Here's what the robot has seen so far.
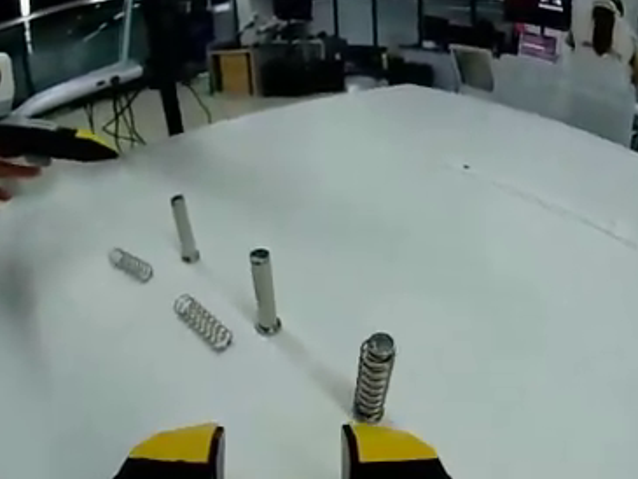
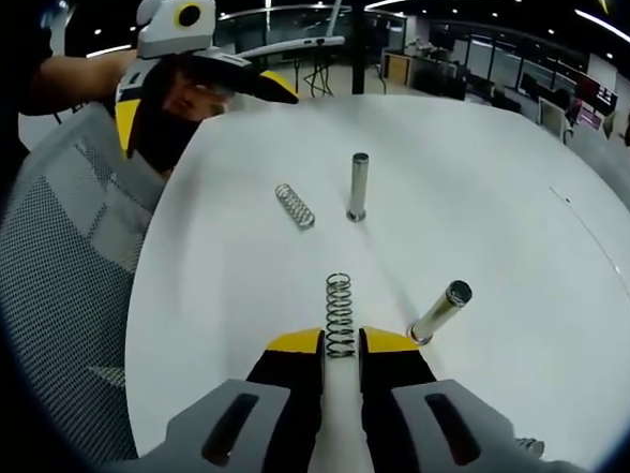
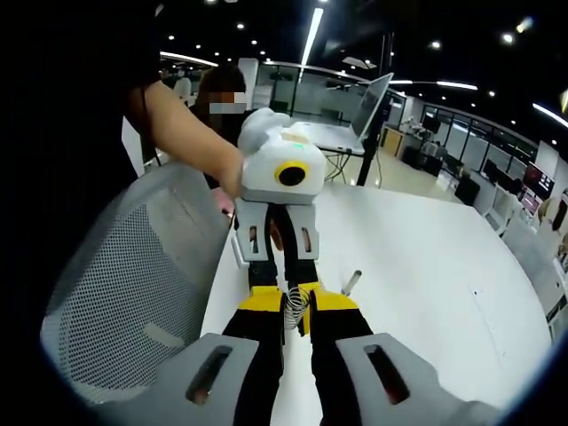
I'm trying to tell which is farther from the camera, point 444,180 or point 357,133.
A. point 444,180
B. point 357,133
A.

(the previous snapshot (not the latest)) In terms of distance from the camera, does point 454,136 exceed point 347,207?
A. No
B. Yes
B.

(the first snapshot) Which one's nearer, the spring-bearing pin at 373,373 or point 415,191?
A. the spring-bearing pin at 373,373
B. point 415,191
A.

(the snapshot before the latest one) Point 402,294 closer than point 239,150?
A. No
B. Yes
B.

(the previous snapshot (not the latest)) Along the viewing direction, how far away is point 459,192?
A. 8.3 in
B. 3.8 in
A.

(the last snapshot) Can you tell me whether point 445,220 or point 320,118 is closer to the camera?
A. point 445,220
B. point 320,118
A.

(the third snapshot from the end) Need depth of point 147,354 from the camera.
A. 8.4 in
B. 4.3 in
A.

